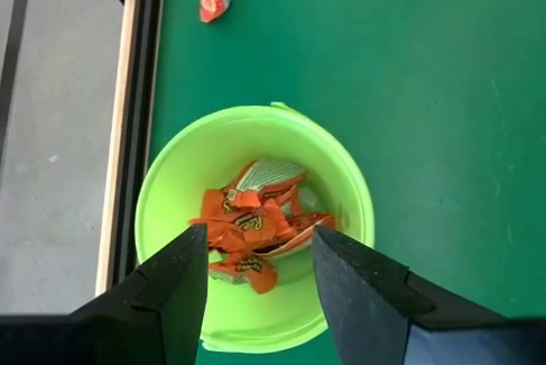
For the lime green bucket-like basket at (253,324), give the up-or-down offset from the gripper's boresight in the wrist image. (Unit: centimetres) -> 12.1 down
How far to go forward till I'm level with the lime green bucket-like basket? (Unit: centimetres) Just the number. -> 9.9
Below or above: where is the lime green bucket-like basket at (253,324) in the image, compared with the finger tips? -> below
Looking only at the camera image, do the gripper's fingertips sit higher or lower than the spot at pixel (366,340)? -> higher
